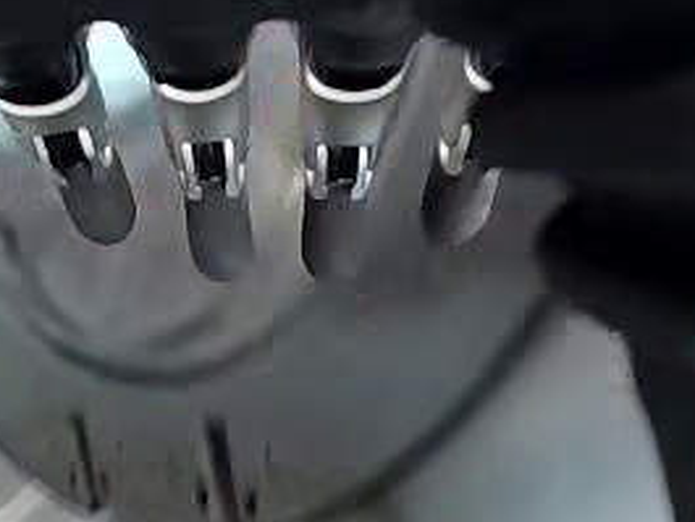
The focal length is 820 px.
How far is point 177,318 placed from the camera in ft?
0.934

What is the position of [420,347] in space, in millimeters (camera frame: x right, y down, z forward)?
(21, 25, 236)

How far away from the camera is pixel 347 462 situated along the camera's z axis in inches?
9.62

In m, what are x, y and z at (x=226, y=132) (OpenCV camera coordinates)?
(-0.023, -0.024, 0.159)

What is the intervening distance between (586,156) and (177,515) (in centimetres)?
25.2

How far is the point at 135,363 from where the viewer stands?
29.6cm

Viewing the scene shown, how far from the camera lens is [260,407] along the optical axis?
0.267m

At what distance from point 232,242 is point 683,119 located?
0.442 feet

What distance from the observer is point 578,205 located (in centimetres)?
7.5

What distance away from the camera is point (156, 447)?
29.2 cm

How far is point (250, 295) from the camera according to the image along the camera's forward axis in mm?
268

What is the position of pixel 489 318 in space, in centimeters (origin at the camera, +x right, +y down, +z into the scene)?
(3.8, 1.6, 22.3)

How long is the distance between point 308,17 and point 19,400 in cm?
28.0

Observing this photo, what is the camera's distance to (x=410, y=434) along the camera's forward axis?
23.4cm

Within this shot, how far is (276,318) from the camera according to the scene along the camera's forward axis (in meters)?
0.264

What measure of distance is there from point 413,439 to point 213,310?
0.279ft

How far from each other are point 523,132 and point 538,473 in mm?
201
